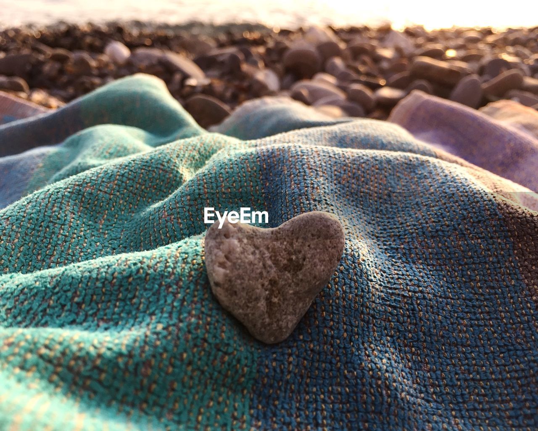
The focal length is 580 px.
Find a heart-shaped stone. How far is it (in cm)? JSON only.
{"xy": [272, 269], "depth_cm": 16.1}
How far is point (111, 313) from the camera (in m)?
0.163
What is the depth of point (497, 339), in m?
0.174
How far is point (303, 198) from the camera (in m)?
0.195
